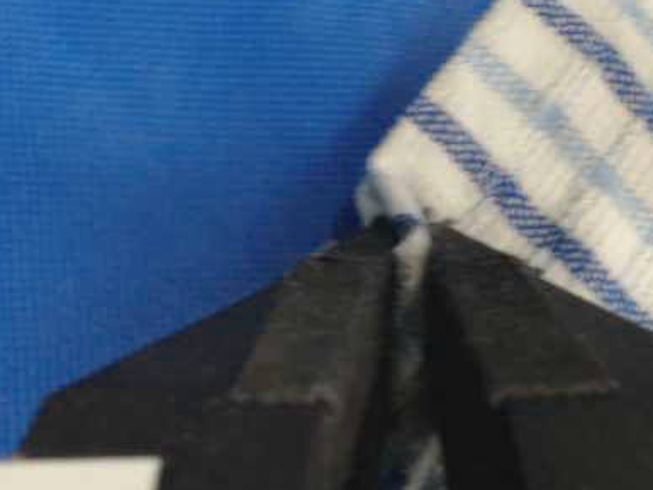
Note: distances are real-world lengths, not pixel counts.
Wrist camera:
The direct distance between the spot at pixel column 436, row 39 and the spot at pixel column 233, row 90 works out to 3.3 cm.
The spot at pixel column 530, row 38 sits 16.9 cm from the camera.
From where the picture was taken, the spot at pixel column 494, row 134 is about 16.5 cm away.
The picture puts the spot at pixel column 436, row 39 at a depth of 16.9 cm.
